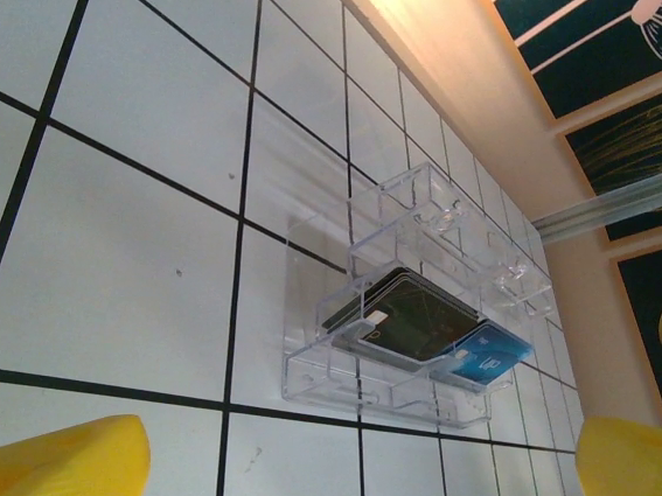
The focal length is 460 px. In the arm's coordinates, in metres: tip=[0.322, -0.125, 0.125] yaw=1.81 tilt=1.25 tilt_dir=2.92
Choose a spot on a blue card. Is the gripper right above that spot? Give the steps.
Blue card: at (489, 350)
Where the gripper would land: (82, 482)
Gap right in the image ≈ 0.218 m
Gap up in the image ≈ 0.102 m
Image right, in the arm's axes = (cos(yaw), sin(yaw)) = (cos(1.81), sin(1.81)) = (-0.237, 0.972)
Image up, in the arm's axes = (-sin(yaw), cos(yaw)) = (-0.972, -0.237)
Move = gap right × image right + gap up × image up = 0.218 × (-0.237, 0.972) + 0.102 × (-0.972, -0.237) = (-0.151, 0.188) m
New position = tip + move = (0.322, -0.125) + (-0.151, 0.188) = (0.171, 0.063) m
Length of the move = √((-0.151)² + 0.188²) = 0.241 m
Lined up (within 0.02 m)? 0.241 ≥ 0.02, so no
